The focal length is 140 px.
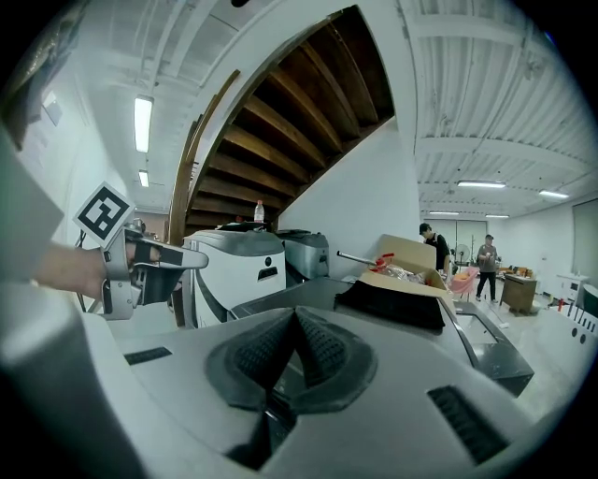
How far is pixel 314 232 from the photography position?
1.776m

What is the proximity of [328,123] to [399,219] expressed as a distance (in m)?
1.196

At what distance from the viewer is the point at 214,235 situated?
67.2cm

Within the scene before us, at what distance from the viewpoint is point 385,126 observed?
48.00 inches

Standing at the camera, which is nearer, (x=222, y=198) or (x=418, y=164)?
(x=222, y=198)

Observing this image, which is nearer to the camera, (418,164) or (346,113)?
(346,113)

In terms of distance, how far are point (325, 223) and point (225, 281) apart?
1.332 metres

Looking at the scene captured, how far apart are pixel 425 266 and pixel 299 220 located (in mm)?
1507

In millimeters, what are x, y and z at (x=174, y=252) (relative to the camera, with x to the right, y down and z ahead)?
(-165, 19, 152)

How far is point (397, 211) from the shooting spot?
1272 mm

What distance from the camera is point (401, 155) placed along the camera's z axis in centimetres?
120.3

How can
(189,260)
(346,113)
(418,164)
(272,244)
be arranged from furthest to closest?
1. (418,164)
2. (346,113)
3. (272,244)
4. (189,260)

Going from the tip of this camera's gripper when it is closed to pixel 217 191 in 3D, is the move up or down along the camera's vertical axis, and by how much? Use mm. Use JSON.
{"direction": "up", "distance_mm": 518}

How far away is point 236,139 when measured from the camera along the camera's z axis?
3.038 ft

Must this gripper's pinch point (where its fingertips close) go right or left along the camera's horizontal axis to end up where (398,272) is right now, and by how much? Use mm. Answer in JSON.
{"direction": "right", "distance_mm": 643}

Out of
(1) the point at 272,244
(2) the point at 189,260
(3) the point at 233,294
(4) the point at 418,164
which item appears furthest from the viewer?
(4) the point at 418,164

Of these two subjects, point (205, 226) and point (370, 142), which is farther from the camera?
point (205, 226)

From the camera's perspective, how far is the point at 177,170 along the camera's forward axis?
3.615 ft

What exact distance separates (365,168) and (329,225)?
0.781 m

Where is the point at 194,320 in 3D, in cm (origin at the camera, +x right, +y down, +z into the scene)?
(-61.2, 48.8, 65.5)

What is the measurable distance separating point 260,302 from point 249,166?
1.310 m

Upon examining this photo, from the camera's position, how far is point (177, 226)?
116.0 cm

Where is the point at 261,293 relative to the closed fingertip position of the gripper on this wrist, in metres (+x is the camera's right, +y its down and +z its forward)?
(-0.194, 0.246, 0.613)

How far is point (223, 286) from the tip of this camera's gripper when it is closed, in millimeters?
629

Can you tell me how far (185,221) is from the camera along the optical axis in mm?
1321

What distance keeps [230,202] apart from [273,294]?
1.472 m

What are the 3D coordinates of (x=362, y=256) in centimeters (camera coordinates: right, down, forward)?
(69.8, 20.8, 146.7)
